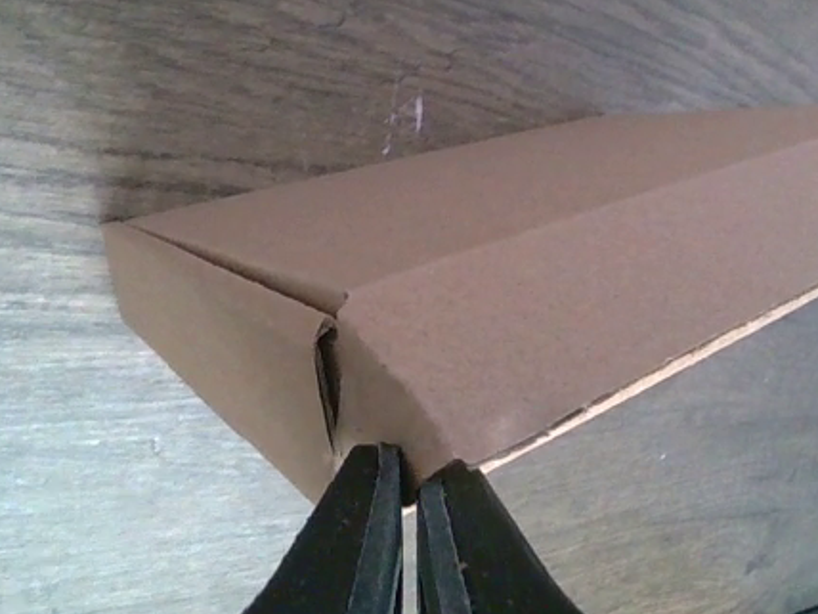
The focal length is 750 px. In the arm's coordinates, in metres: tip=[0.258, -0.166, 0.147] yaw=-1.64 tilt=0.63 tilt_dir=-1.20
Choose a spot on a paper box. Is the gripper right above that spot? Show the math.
Paper box: pixel (453, 303)
Spot straight below the gripper: (308, 407)
Offset right in the image ≈ 0.015 m
Offset up in the image ≈ 0.020 m
Image right, in the arm's axes = (cos(yaw), sin(yaw)) = (cos(-1.64), sin(-1.64)) = (-0.069, -0.998)
Image up, in the arm's axes = (-sin(yaw), cos(yaw)) = (0.998, -0.069)
Move = offset right · image right + offset up · image up = 0.015 · (-0.069, -0.998) + 0.020 · (0.998, -0.069) = (0.019, -0.016) m
Target = tip + move = (0.258, -0.166) + (0.019, -0.016) = (0.277, -0.182) m
Length of the move = √(0.019² + (-0.016)²) = 0.025 m
Lined up (within 0.02 m)? 0.025 ≥ 0.02, so no
